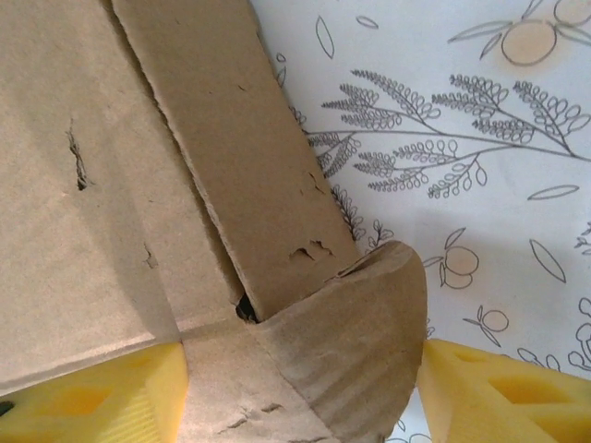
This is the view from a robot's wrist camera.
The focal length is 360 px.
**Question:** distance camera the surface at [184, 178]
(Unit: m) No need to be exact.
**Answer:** That's 0.08 m.

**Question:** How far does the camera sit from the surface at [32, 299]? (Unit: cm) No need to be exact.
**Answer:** Depth: 13 cm.

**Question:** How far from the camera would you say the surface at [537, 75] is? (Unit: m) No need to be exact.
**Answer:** Estimated at 0.09 m.

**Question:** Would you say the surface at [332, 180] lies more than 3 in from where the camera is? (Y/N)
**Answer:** Y

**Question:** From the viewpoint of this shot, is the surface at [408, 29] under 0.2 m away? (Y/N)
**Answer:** Y

